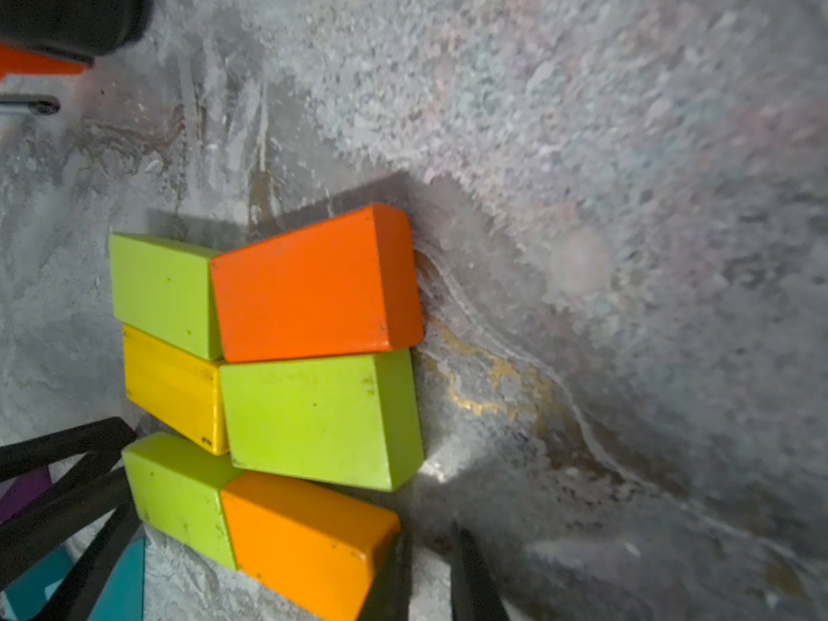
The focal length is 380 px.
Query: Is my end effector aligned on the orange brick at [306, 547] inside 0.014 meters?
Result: No.
